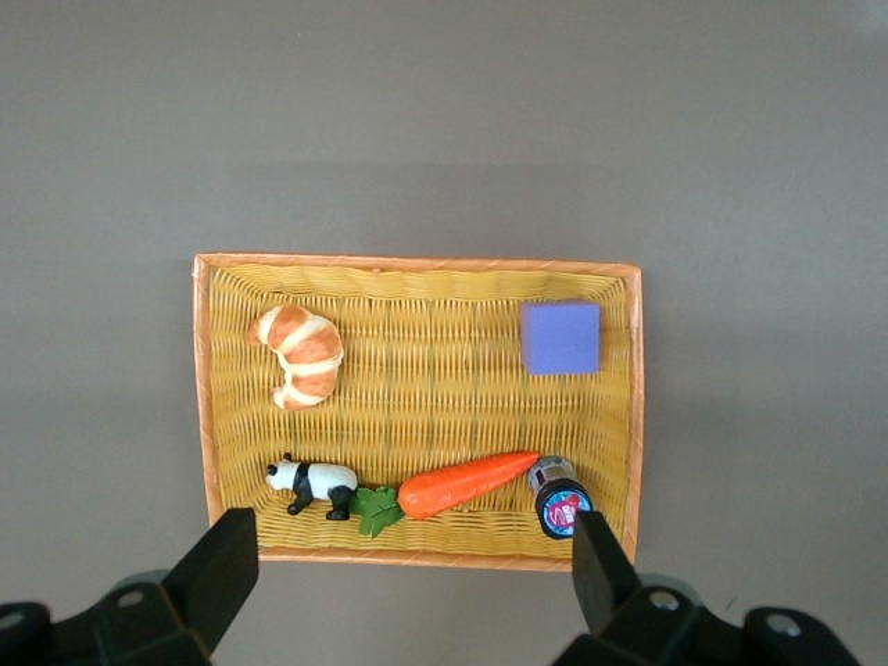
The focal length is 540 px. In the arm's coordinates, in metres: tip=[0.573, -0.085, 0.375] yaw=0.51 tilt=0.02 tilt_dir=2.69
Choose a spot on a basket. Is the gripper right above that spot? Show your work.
Basket: pixel (436, 391)
Going straight down, the gripper lands at: (443, 374)
Error right in the picture ≈ -0.008 m
Error up in the picture ≈ -0.016 m
Picture right, in the arm's axes = (cos(yaw), sin(yaw)) = (cos(0.51), sin(0.51)) = (0.873, 0.488)
Picture up, in the arm's axes = (-sin(yaw), cos(yaw)) = (-0.488, 0.873)
Move = error right * picture right + error up * picture up = -0.008 * (0.873, 0.488) + (-0.016) * (-0.488, 0.873) = (0.001, -0.018) m
Goal = tip + move = (0.573, -0.085) + (0.001, -0.018) = (0.574, -0.103) m
Distance to move = sqrt(0.001^2 + (-0.018)^2) = 0.018 m
Lined up (within 0.02 m)? 0.018 < 0.02, so yes
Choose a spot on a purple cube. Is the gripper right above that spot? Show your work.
Purple cube: pixel (559, 332)
Going straight down, the gripper lands at: (443, 374)
Error right in the picture ≈ 0.103 m
Error up in the picture ≈ 0.045 m
Picture right, in the arm's axes = (cos(yaw), sin(yaw)) = (cos(0.51), sin(0.51)) = (0.873, 0.488)
Picture up, in the arm's axes = (-sin(yaw), cos(yaw)) = (-0.488, 0.873)
Move = error right * picture right + error up * picture up = 0.103 * (0.873, 0.488) + 0.045 * (-0.488, 0.873) = (0.068, 0.090) m
Goal = tip + move = (0.573, -0.085) + (0.068, 0.090) = (0.641, 0.005) m
Distance to move = sqrt(0.068^2 + 0.090^2) = 0.113 m
Lined up (within 0.02 m)? 0.113 >= 0.02, so no
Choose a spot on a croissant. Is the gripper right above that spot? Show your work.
Croissant: pixel (307, 343)
Going straight down, the gripper lands at: (443, 374)
Error right in the picture ≈ -0.121 m
Error up in the picture ≈ 0.038 m
Picture right, in the arm's axes = (cos(yaw), sin(yaw)) = (cos(0.51), sin(0.51)) = (0.873, 0.488)
Picture up, in the arm's axes = (-sin(yaw), cos(yaw)) = (-0.488, 0.873)
Move = error right * picture right + error up * picture up = -0.121 * (0.873, 0.488) + 0.038 * (-0.488, 0.873) = (-0.124, -0.026) m
Goal = tip + move = (0.573, -0.085) + (-0.124, -0.026) = (0.449, -0.111) m
Distance to move = sqrt((-0.124)^2 + (-0.026)^2) = 0.127 m
Lined up (within 0.02 m)? 0.127 >= 0.02, so no
